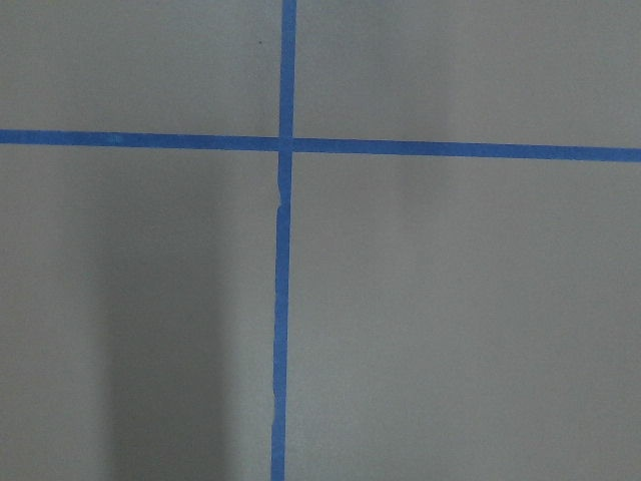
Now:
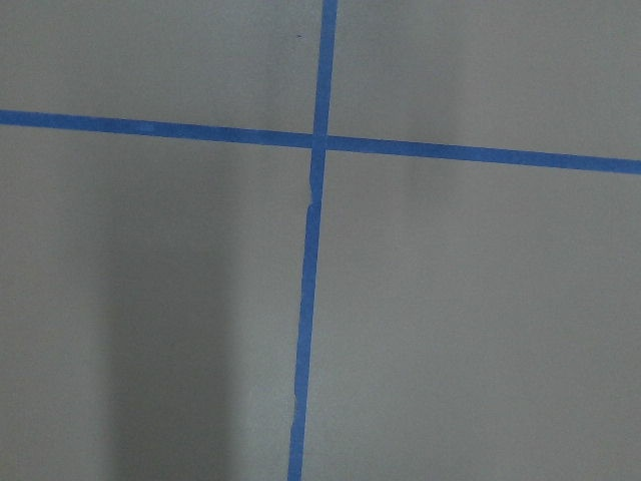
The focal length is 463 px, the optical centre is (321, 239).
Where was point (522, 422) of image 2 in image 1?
[500, 411]
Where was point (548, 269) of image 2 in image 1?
[518, 258]
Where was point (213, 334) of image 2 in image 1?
[191, 337]
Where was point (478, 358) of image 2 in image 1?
[453, 350]
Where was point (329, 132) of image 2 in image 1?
[294, 135]
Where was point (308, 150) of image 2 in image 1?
[275, 153]
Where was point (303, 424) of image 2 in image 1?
[284, 422]
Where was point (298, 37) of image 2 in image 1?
[260, 44]
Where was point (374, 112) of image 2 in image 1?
[337, 113]
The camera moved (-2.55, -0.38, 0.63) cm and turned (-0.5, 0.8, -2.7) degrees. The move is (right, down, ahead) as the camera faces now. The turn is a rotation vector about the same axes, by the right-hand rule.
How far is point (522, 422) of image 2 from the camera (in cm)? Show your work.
Same point in image 1: (500, 411)
Lens distortion: small
Corrected for the turn = (500, 411) rotated by (0.5, -0.8, 2.7) degrees = (484, 414)
Parallax in x = 484 - 522 = -38 px
Pixels from centre = 484 - 321 = 163 px
Depth = (focal length * move right - pixels from centre * move ahead) / parallax = (463 * (-2.55) - 163 * 0.63) / (-38) = (-1180.65 - 102.69) / (-38) = -1283.34 / (-38) = 33.8 cm
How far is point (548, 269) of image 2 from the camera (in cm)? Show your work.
Same point in image 1: (518, 258)
Lens distortion: small
Corrected for the turn = (518, 258) rotated by (0.5, -0.8, 2.7) degrees = (509, 263)
Parallax in x = 509 - 548 = -39 px
Pixels from centre = 509 - 321 = 188 px
Depth = (focal length * move right - pixels from centre * move ahead) / parallax = (463 * (-2.55) - 188 * 0.63) / (-39) = (-1180.65 - 118.44) / (-39) = -1299.09 / (-39) = 33.3 cm
